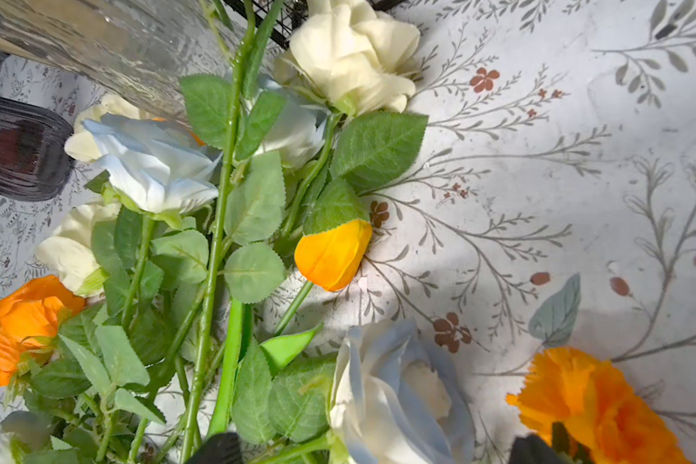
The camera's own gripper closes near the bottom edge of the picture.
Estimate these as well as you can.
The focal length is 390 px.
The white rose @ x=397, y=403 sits fifteen centimetres from the camera.
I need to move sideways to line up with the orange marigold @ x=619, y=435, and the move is seven centimetres right.
